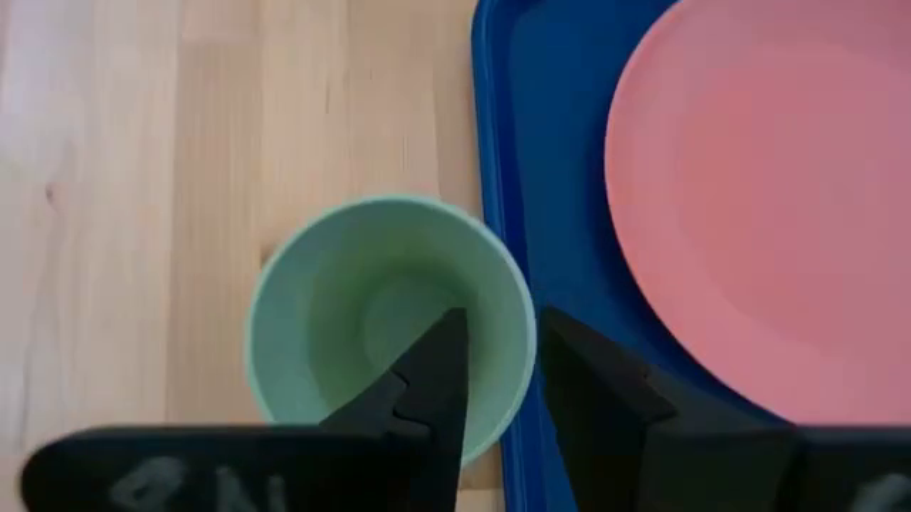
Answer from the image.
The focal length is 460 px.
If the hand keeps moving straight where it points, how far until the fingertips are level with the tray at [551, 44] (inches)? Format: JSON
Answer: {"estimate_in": 7.4}
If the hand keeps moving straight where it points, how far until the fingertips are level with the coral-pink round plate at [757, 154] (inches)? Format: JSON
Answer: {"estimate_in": 5.9}
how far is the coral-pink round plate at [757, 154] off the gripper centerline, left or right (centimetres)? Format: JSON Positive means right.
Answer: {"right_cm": 15.1}
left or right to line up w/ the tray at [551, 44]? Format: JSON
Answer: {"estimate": "right"}
